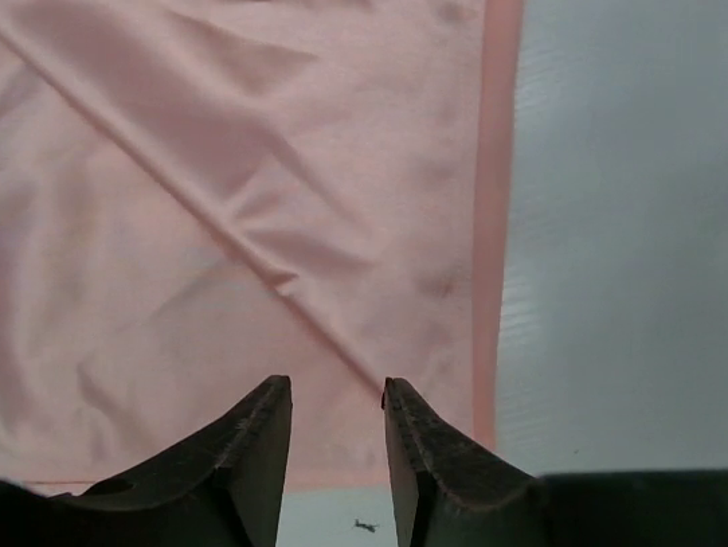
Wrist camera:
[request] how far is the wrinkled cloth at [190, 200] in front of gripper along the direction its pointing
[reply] ~4.1 inches.
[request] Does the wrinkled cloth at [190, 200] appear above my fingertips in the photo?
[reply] Yes.
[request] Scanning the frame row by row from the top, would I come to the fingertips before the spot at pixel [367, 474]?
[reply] Yes.
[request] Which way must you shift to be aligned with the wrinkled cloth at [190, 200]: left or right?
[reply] Left.
